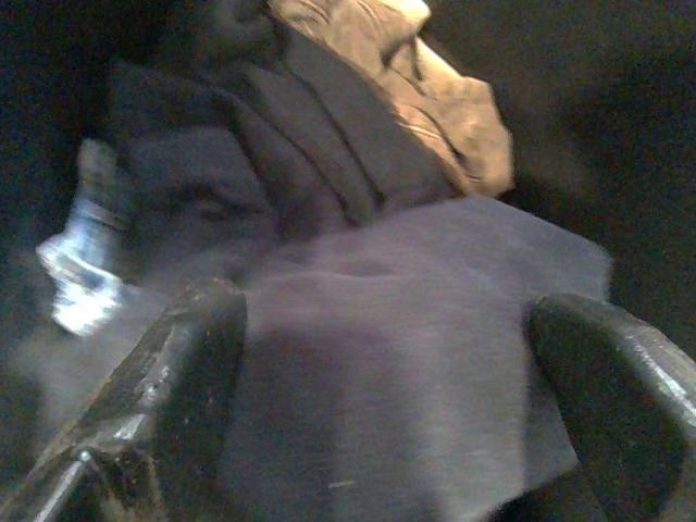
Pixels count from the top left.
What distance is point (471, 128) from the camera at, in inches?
It's about 10.4 in away.

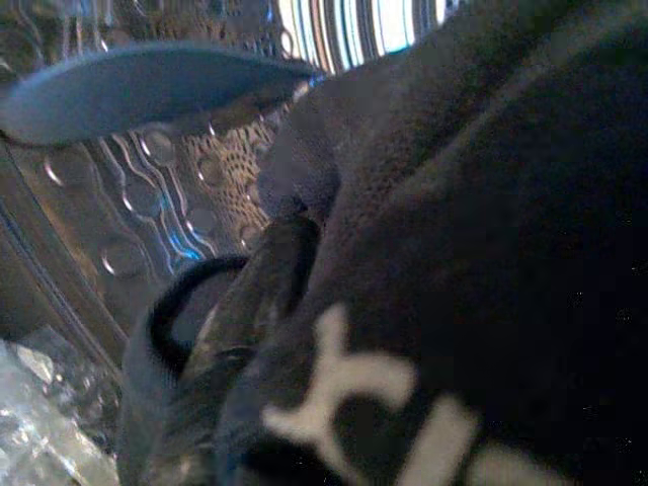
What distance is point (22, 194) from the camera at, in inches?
It's about 8.4 in away.

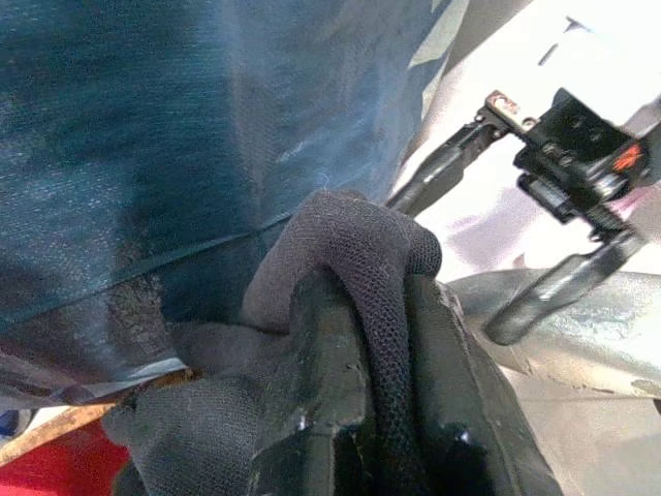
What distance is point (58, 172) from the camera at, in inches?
It's about 7.4 in away.

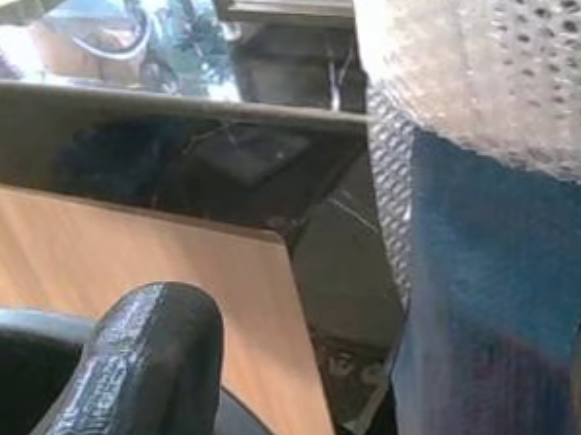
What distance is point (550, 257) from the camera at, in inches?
It's about 10.3 in away.

